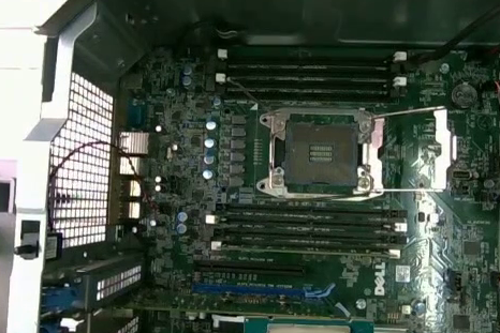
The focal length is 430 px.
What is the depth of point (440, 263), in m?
0.334
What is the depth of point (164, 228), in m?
0.352
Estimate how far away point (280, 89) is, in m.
0.351
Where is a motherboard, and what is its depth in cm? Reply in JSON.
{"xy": [304, 183], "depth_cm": 34.4}
